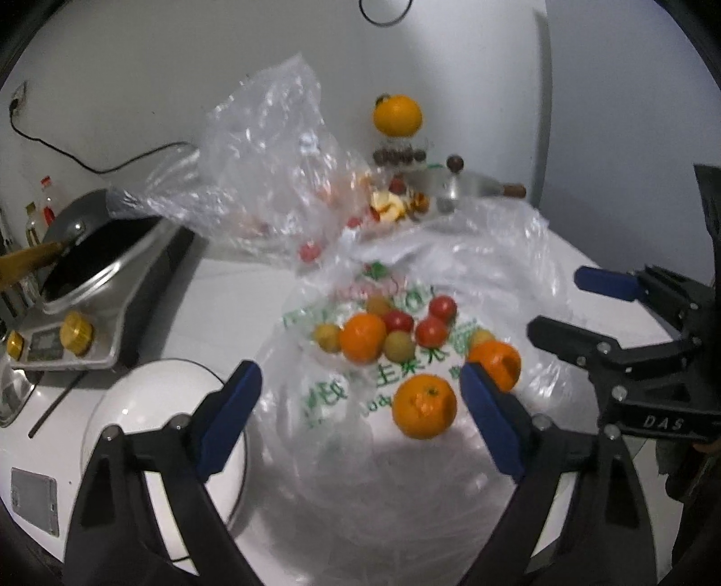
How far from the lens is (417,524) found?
0.401 ft

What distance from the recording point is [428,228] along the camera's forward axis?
266mm

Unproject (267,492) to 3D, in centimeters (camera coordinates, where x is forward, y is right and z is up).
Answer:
(14.3, -6.1, -13.6)

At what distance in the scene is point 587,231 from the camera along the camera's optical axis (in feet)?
1.430

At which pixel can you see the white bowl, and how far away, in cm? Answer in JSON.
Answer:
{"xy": [148, 405], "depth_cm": 18.3}

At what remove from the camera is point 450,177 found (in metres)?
0.386

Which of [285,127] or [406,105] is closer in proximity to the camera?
[285,127]

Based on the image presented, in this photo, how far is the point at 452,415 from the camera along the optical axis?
161 millimetres

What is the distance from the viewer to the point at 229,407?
80 mm

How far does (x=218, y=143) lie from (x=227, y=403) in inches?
11.20

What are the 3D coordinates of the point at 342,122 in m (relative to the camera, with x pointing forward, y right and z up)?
(0.536, -0.036, 0.377)

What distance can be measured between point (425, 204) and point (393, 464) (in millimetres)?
354

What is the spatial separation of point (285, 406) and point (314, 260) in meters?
0.191

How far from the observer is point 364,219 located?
37.8 centimetres

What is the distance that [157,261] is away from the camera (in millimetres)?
271

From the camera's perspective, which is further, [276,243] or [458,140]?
[458,140]

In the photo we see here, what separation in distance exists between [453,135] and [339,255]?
0.570 meters

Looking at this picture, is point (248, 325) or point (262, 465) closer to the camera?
point (262, 465)
